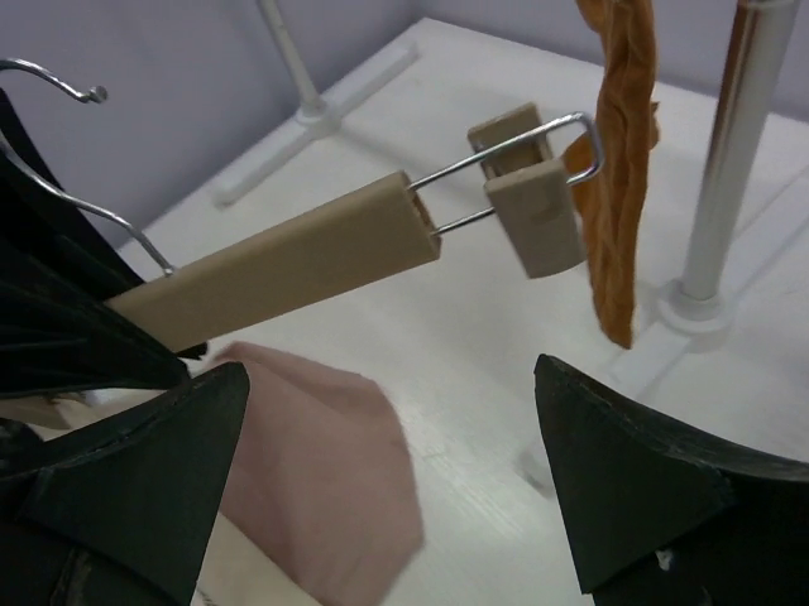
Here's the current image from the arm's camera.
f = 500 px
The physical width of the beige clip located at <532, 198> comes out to 0.020 metres.
